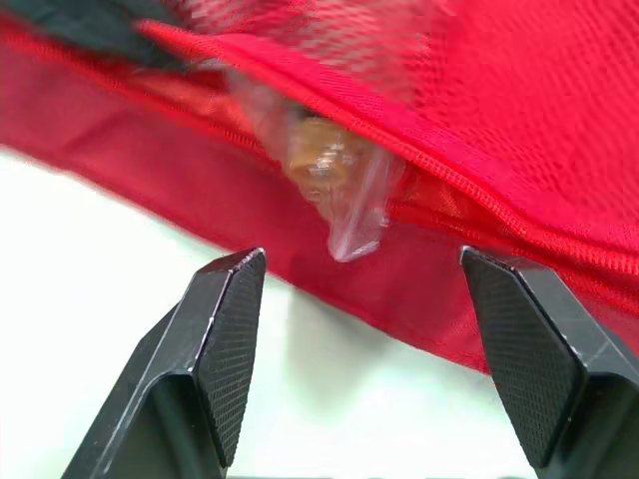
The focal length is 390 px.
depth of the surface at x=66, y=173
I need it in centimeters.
13.7
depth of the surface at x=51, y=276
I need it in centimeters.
12.4
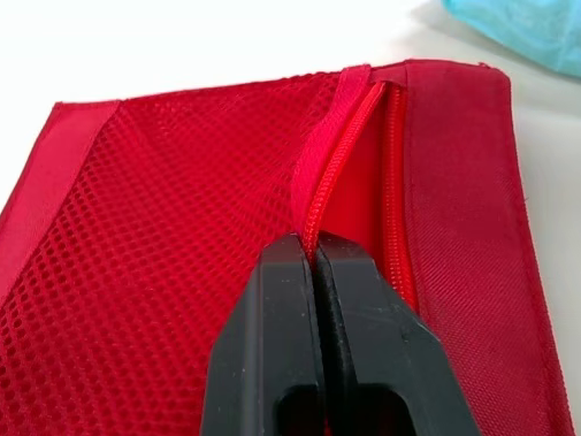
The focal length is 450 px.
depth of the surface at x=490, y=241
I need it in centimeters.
11.6
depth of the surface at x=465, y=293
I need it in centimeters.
10.8
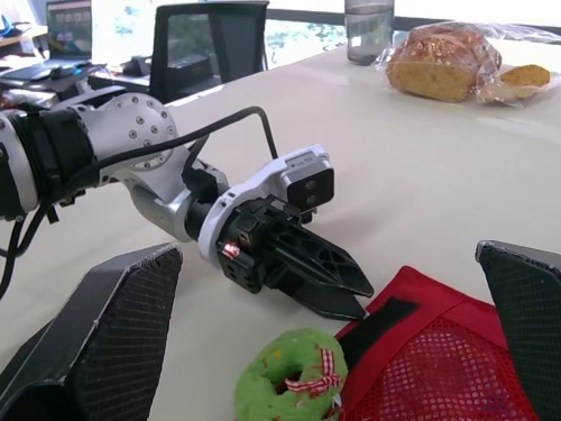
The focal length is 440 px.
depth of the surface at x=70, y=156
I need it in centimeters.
28.1
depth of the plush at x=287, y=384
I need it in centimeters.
23.8
